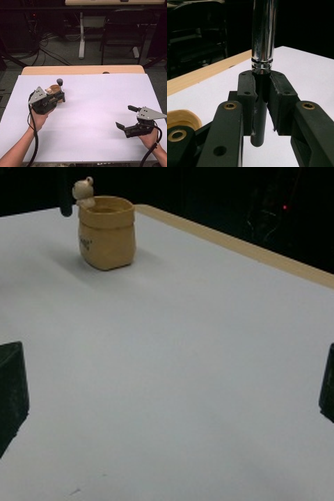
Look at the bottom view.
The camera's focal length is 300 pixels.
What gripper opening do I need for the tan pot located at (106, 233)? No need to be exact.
7 cm
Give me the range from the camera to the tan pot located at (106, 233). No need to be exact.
38 cm
